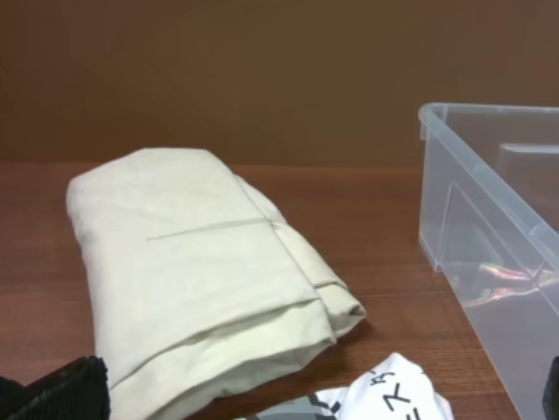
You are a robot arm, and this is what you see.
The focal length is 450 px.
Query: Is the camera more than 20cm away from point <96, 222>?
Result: Yes.
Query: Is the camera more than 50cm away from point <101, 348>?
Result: No.
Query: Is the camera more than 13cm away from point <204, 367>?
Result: Yes.
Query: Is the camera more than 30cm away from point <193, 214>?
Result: Yes.
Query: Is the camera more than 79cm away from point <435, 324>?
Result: No.
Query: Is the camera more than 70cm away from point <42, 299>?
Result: No.
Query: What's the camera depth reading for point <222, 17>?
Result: From the lens, point <222, 17> is about 53.6cm away.
